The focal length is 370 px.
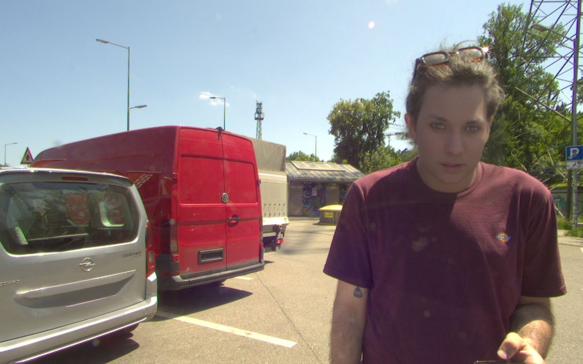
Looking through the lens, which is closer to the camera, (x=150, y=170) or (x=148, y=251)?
(x=148, y=251)

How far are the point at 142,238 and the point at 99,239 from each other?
47 cm

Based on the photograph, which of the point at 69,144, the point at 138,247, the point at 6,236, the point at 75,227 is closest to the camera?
the point at 6,236

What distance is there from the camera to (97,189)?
11.5 ft

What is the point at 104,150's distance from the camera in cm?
589

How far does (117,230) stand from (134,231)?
0.20 m

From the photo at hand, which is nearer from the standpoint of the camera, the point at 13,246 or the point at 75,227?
the point at 13,246

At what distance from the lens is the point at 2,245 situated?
2.71 metres

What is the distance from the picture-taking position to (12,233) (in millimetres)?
2905

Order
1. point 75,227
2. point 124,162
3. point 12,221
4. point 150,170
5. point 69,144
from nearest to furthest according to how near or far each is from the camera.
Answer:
1. point 12,221
2. point 75,227
3. point 150,170
4. point 124,162
5. point 69,144

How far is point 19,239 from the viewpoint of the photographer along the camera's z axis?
2920mm

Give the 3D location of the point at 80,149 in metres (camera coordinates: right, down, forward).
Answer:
(-3.79, -0.54, 6.36)

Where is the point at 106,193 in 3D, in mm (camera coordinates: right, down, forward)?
(-1894, 104, 3595)

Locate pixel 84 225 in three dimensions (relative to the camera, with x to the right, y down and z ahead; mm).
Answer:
(-1932, 375, 3272)

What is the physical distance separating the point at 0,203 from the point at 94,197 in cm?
120

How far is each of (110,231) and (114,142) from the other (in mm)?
2435

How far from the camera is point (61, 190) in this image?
319 cm

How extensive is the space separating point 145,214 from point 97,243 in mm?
727

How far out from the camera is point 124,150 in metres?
5.56

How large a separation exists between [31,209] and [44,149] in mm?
4823

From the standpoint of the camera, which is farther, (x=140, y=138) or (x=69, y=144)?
(x=69, y=144)

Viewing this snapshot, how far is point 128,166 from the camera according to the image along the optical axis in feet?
17.7

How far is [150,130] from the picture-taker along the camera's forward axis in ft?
17.2
